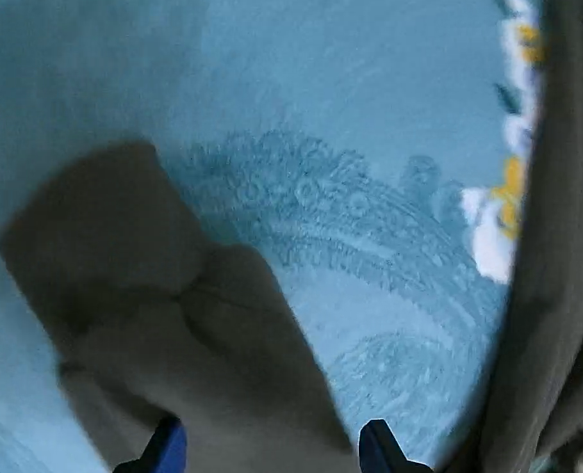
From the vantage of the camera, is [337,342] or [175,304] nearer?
[175,304]

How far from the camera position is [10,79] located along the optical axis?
0.130 metres

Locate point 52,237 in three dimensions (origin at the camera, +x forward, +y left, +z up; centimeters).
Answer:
(14.0, 9.8, 0.4)

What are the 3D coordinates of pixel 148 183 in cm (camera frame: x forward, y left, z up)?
(14.7, 5.6, 2.3)

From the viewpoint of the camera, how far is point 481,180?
191 millimetres

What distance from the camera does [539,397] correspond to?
0.202 meters

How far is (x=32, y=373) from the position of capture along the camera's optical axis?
6.51 inches

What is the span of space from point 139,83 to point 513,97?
0.184 meters

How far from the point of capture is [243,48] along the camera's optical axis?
15.2 centimetres

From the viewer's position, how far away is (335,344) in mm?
198

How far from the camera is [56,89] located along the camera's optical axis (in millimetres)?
139

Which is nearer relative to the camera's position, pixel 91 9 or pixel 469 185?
pixel 91 9

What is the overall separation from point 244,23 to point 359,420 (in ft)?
0.723

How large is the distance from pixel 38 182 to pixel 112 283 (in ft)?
0.198

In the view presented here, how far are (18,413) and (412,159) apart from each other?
256 mm

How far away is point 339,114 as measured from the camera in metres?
0.169

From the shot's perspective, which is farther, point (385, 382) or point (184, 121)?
point (385, 382)
